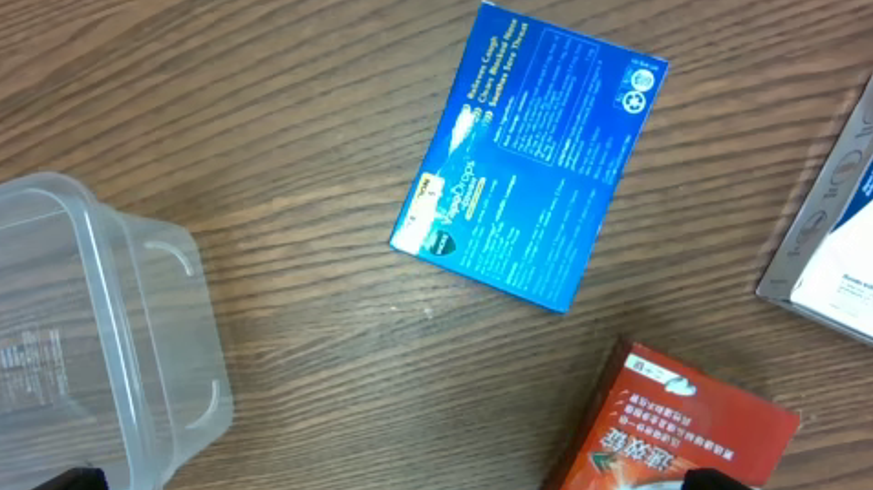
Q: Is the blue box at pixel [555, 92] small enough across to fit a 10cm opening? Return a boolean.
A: true
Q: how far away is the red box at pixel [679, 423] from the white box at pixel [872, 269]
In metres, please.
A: approx. 0.091m
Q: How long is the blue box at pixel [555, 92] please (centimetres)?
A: approx. 11.1cm
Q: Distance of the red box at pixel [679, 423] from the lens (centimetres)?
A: approx. 23.9cm
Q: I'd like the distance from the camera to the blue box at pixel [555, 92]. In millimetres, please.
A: approx. 247mm
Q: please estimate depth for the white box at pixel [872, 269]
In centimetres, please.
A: approx. 22.2cm
